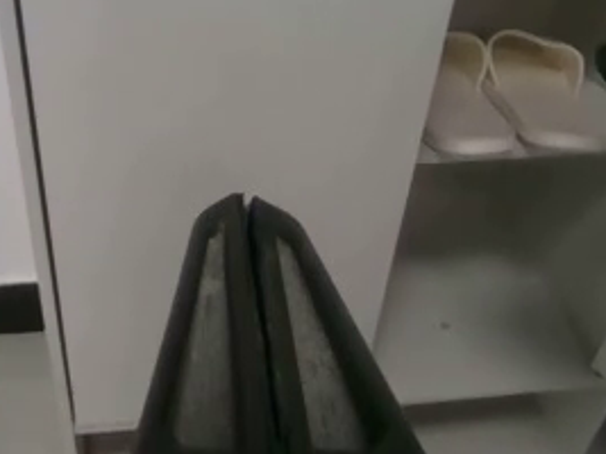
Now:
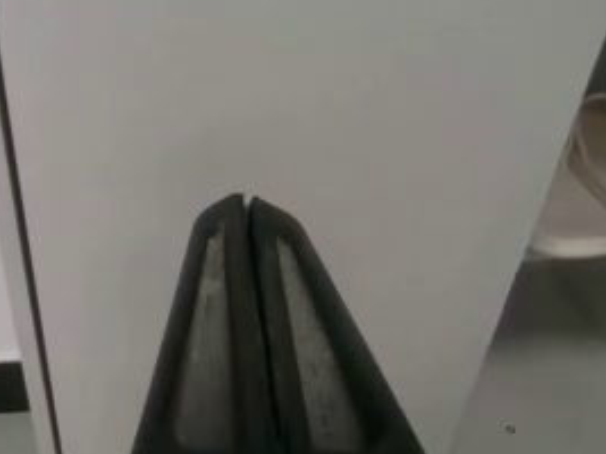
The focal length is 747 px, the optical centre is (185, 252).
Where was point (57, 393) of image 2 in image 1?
[66, 242]
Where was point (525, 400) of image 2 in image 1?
[458, 301]
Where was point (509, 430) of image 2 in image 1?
[444, 323]
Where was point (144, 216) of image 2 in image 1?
[131, 90]
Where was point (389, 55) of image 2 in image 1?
out of view
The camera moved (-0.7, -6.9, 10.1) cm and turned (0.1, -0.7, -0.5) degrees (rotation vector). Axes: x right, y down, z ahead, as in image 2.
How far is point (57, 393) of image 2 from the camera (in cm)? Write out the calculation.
Same point in image 1: (66, 242)
Lens distortion: small
With the camera's turn undone = (66, 242) rotated by (-0.1, 0.7, 0.5) degrees = (75, 242)
Parallax in y = 242 - 393 = -151 px
Pixels from centre = 242 - 252 = -10 px
Depth = (focal length · move down - pixels from centre · move ahead) / parallax = (747 · (-6.9) - (-10) · 10.1) / (-151) = (-5154.3 - (-101)) / (-151) = -5053.3 / (-151) = 33.5 cm
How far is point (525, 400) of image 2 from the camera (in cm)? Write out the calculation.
Same point in image 1: (458, 301)
Lens distortion: small
With the camera's turn undone = (458, 301) rotated by (-0.1, 0.7, 0.5) degrees = (468, 305)
Parallax in y = 305 - 400 = -95 px
Pixels from centre = 305 - 252 = 53 px
Depth = (focal length · move down - pixels from centre · move ahead) / parallax = (747 · (-6.9) - 53 · 10.1) / (-95) = (-5154.3 - 535.3) / (-95) = -5689.6 / (-95) = 59.9 cm
